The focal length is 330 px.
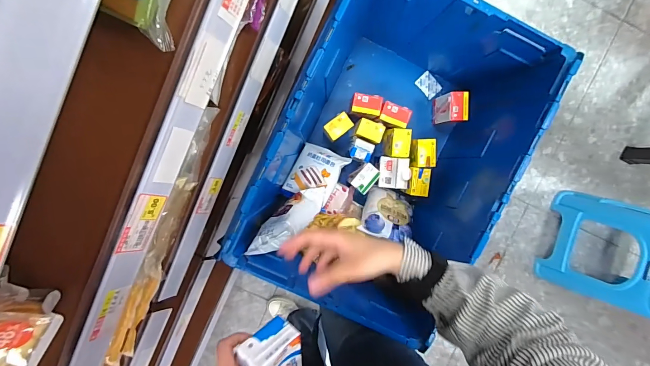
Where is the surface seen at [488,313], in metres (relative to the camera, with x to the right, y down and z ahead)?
(0.194, 0.155, 0.396)

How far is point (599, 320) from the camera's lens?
135.1cm

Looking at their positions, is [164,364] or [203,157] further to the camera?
[164,364]

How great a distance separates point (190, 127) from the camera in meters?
0.37

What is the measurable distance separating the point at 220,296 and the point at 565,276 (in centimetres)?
125.2

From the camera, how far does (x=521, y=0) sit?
1.25 meters

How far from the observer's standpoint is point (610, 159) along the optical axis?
1.32 metres

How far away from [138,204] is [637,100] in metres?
1.73

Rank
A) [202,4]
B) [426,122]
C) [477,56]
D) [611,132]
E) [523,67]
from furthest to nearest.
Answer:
1. [611,132]
2. [426,122]
3. [477,56]
4. [523,67]
5. [202,4]

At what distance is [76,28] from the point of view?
0.17 m

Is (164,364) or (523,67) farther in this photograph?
(164,364)

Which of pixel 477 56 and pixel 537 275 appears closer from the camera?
pixel 477 56

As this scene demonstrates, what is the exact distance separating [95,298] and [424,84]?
780 millimetres

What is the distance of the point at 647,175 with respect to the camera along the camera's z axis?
1335mm

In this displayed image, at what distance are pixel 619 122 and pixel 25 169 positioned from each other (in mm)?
1732

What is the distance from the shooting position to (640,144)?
1322 millimetres

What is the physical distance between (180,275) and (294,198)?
0.26 metres

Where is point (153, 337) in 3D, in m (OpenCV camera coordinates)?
(-0.311, 0.279, 0.602)

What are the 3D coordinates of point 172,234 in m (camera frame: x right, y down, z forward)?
(-0.252, 0.085, 0.548)

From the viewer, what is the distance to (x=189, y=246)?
1.960 feet

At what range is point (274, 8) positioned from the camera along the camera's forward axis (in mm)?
541

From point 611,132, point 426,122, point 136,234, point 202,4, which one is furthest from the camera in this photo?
point 611,132

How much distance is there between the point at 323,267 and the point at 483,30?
50.5cm
